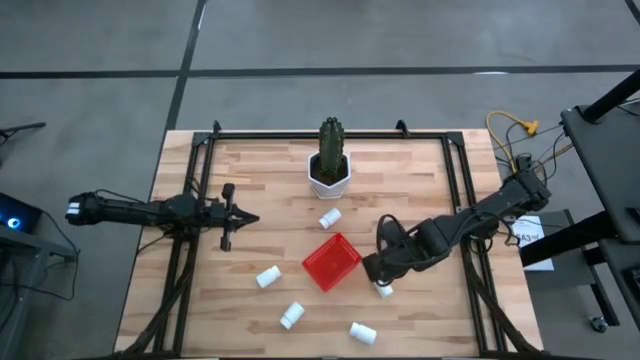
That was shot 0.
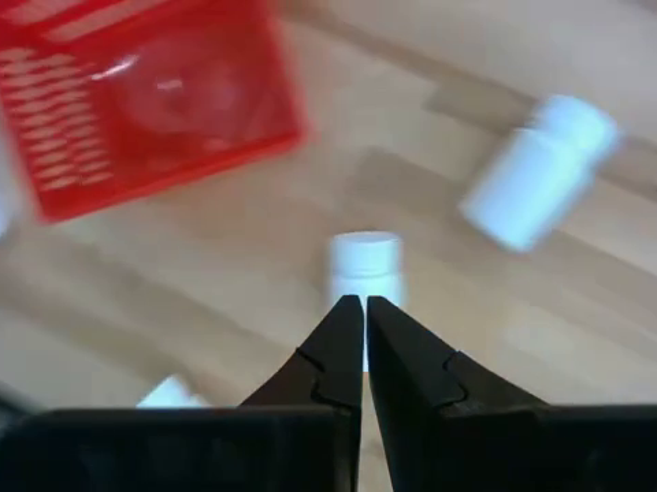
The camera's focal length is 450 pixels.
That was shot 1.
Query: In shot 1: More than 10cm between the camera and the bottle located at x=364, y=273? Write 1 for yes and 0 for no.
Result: 1
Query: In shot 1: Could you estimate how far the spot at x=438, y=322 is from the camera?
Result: Around 26.3cm
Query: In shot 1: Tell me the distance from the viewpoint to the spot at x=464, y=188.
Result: Around 24.5cm
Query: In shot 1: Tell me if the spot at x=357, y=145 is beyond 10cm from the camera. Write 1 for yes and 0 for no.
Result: 1
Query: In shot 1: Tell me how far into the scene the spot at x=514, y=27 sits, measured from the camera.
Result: Around 22.4cm
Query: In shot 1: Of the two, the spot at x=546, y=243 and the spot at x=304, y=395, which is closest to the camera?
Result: The spot at x=304, y=395
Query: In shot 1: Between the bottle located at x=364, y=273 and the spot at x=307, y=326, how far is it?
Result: Around 6.8cm
